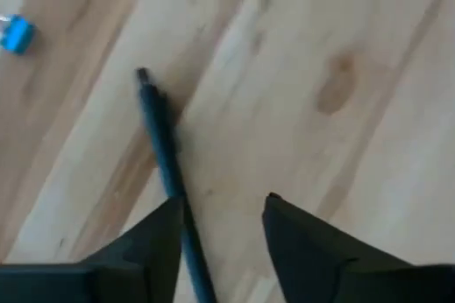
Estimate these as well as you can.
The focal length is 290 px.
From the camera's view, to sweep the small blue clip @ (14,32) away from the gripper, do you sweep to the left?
Yes.

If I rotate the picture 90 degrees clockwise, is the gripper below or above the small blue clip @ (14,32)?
Below.

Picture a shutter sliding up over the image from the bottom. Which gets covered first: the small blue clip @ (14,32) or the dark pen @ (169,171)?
The dark pen.

